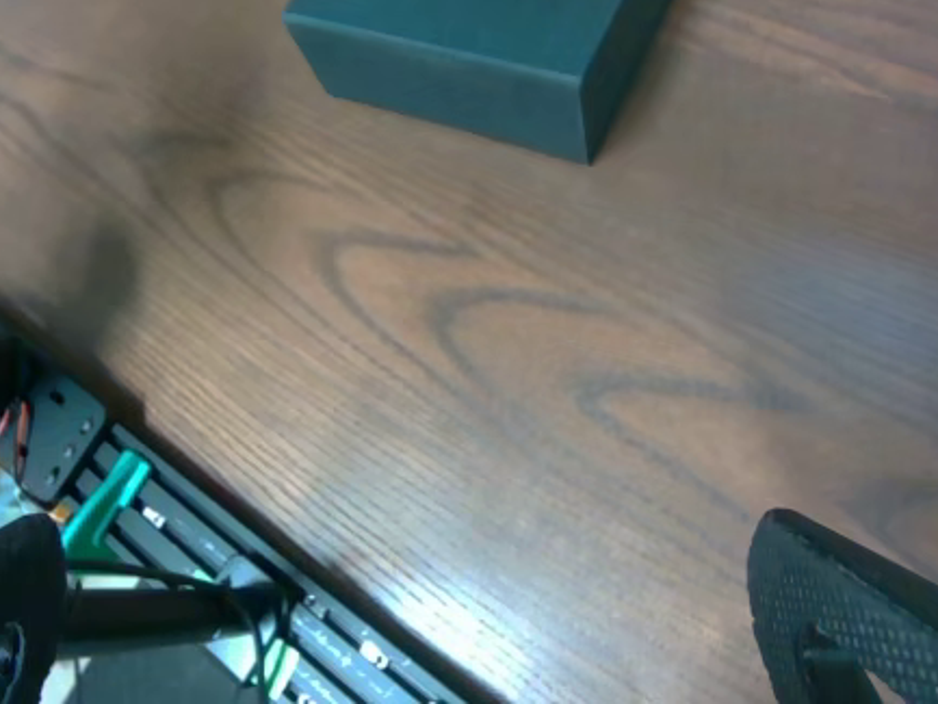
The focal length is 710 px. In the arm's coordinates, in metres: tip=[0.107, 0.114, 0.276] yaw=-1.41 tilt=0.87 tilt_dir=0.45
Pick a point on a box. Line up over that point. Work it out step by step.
Box: pixel (473, 24)
Going straight down, the gripper lands at: (588, 594)
Gap right in the image ≈ -0.026 m
Gap up in the image ≈ 0.294 m
Image right, in the arm's axes = (cos(yaw), sin(yaw)) = (cos(-1.41), sin(-1.41)) = (0.160, -0.987)
Image up, in the arm's axes = (-sin(yaw), cos(yaw)) = (0.987, 0.160)
Move = gap right × image right + gap up × image up = -0.026 × (0.160, -0.987) + 0.294 × (0.987, 0.160) = (0.286, 0.073) m
New position = tip + move = (0.107, 0.114) + (0.286, 0.073) = (0.393, 0.187) m
Length of the move = √(0.286² + 0.073²) = 0.295 m
Lined up before moving (within 0.02 m)? 0.295 ≥ 0.02, so no
